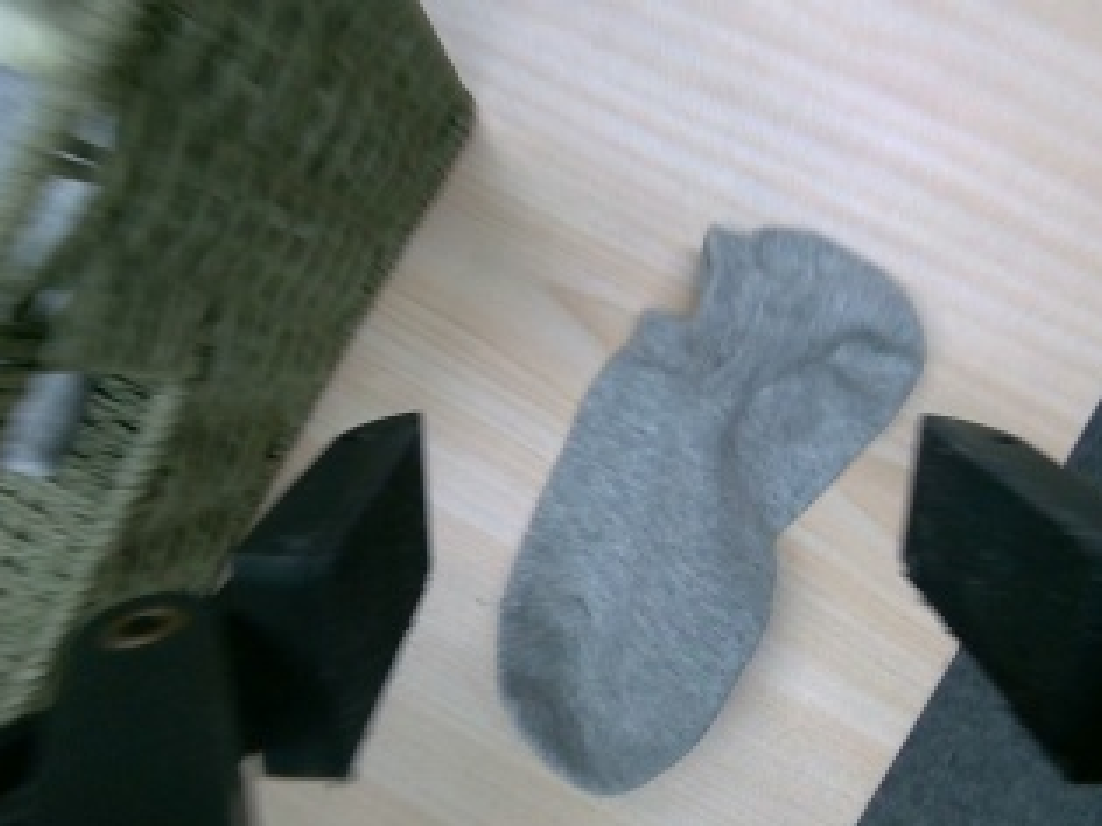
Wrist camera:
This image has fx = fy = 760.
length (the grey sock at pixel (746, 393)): 15.5 cm
